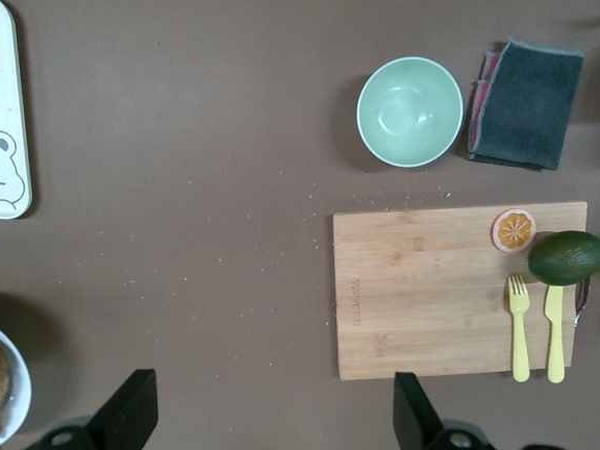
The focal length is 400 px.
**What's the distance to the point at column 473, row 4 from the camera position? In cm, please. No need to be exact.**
48 cm

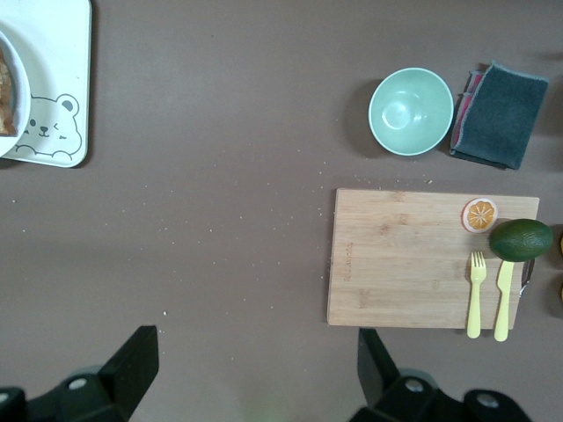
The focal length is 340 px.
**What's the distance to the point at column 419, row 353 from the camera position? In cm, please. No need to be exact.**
61 cm

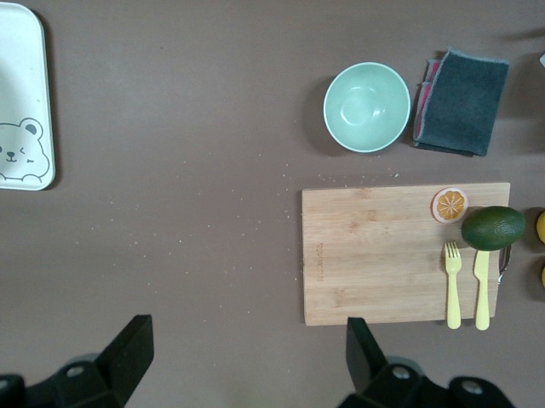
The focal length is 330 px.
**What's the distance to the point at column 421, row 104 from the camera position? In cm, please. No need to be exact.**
49 cm

